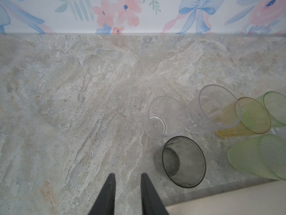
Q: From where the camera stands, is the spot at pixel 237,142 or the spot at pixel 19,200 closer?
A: The spot at pixel 19,200
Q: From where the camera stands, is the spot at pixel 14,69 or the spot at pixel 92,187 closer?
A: The spot at pixel 92,187
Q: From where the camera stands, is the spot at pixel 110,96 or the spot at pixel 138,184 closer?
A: The spot at pixel 138,184
